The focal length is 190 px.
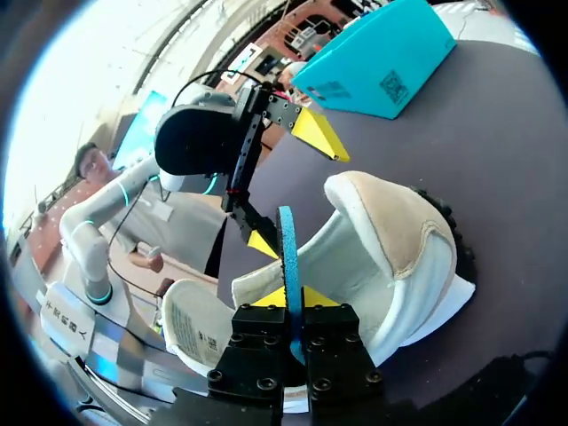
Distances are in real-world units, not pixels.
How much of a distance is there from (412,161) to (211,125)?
21.7cm

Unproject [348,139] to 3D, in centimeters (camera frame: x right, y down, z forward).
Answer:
(9.7, -14.7, 31.8)

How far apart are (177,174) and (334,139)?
144 millimetres

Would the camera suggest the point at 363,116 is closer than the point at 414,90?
No

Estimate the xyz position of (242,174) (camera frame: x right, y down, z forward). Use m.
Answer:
(-0.054, -0.044, 0.180)

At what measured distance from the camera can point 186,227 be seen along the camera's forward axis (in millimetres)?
790

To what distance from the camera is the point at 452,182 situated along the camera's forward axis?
131mm

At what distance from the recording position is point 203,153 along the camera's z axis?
0.15 meters

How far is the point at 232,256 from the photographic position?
56.7 centimetres

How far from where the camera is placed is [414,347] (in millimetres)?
99

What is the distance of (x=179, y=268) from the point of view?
2.50 m

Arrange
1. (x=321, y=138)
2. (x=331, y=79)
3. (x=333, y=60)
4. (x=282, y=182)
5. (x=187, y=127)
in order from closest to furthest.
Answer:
1. (x=321, y=138)
2. (x=187, y=127)
3. (x=333, y=60)
4. (x=331, y=79)
5. (x=282, y=182)

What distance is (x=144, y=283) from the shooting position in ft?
6.01

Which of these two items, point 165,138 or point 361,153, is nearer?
point 165,138

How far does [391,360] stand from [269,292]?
0.12 meters

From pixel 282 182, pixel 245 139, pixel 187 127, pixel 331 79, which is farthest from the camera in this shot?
pixel 282 182

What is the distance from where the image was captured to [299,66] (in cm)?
125.8

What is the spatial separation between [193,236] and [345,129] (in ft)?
2.62

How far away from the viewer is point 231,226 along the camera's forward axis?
0.75 m

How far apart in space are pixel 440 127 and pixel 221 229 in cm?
95.6

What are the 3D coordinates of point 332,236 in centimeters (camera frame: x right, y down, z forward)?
(2.3, 1.2, 11.9)

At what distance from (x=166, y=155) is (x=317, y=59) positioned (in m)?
0.55
